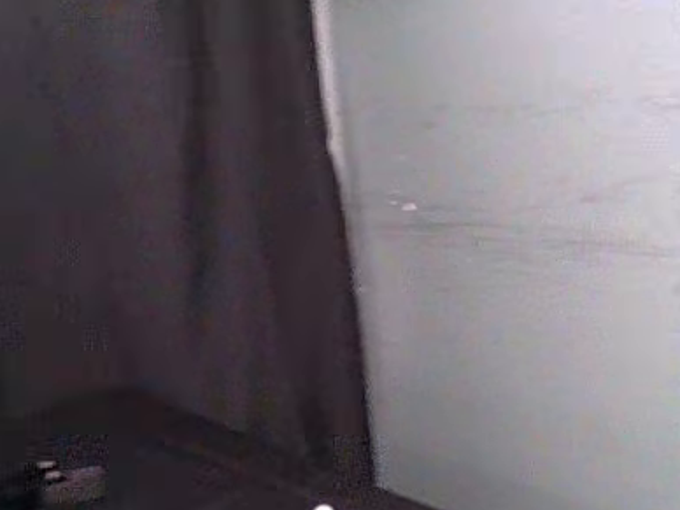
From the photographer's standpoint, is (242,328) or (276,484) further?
(242,328)

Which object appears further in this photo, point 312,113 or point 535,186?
point 312,113

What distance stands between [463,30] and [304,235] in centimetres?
30.6

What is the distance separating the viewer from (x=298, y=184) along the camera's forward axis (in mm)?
880

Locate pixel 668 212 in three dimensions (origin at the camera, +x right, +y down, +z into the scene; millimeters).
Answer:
(304, -38, 674)

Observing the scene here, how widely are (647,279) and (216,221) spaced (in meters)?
0.492

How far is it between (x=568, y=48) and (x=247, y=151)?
0.382 metres

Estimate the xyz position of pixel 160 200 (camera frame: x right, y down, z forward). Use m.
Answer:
(-0.221, -0.066, 0.835)

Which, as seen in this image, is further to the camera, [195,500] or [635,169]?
[635,169]

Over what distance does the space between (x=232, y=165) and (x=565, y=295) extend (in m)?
0.420

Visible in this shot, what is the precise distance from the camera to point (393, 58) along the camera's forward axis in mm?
826

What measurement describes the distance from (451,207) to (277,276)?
243mm

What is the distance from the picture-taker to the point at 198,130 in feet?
2.760

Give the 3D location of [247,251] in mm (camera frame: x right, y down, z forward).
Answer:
(-121, -4, 896)

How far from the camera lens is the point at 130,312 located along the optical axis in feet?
2.777

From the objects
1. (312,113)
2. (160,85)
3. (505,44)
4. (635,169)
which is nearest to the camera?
(635,169)

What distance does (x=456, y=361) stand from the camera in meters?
0.871

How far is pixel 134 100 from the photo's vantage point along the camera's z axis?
31.34 inches

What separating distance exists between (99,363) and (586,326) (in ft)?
1.870

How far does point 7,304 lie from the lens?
75.8 centimetres

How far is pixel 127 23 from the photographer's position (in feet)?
2.540

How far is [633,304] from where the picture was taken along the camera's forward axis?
71.4cm

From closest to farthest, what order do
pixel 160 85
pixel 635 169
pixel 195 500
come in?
1. pixel 195 500
2. pixel 635 169
3. pixel 160 85
